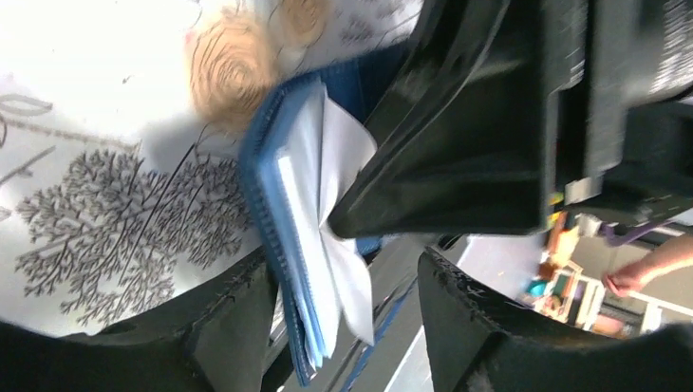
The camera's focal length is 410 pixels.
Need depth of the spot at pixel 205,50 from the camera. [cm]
~13.2 centimetres
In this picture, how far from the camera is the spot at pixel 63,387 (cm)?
~4.4 centimetres
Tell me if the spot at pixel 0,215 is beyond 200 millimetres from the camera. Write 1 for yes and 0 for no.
0
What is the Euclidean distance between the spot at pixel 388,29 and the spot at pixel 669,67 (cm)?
~12.4 centimetres
